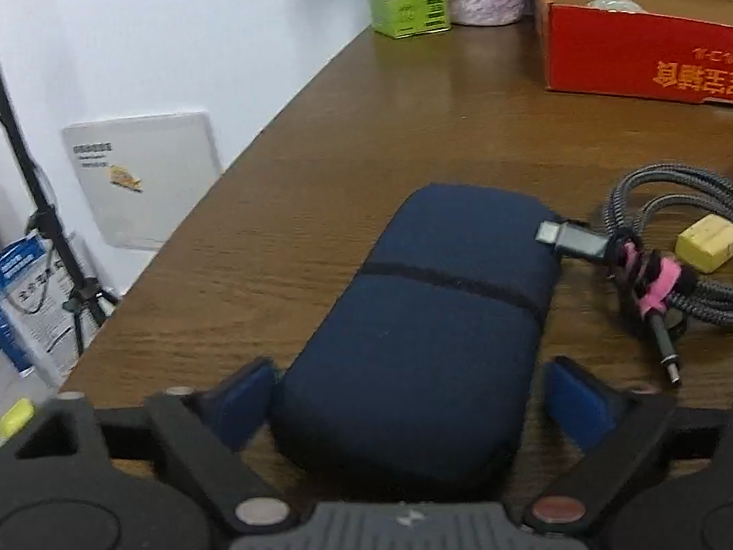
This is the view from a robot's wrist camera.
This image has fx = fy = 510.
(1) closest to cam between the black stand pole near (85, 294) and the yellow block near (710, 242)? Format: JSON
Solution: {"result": "yellow block"}
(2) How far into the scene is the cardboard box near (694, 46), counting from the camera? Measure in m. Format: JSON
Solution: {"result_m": 0.323}
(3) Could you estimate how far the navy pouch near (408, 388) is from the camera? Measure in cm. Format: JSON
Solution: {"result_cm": 13.2}
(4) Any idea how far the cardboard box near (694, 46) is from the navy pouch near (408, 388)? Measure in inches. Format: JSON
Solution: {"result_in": 13.6}
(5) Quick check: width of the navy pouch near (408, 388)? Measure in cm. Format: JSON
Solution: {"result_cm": 6.5}
